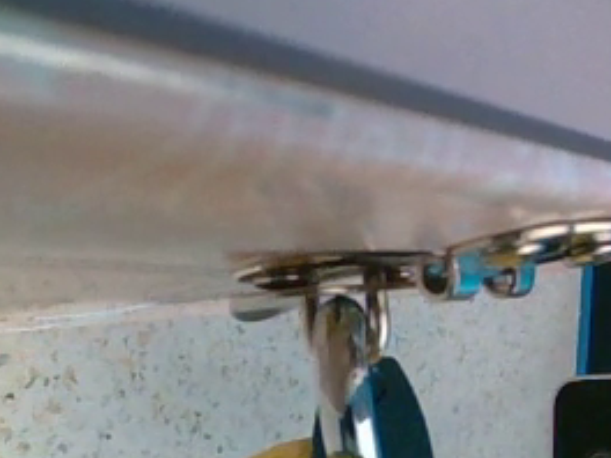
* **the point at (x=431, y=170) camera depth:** 7 cm
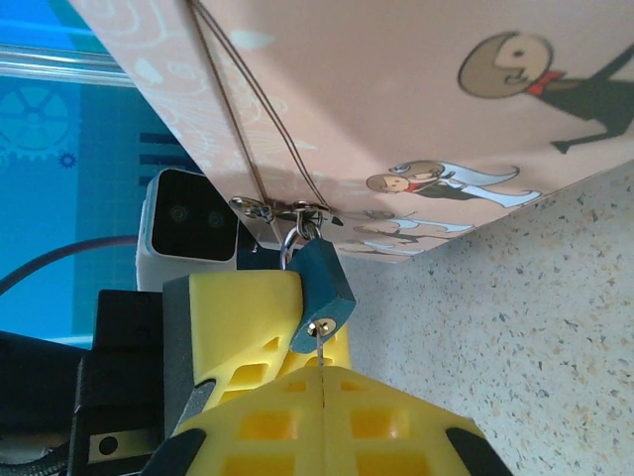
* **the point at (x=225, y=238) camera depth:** 19 cm
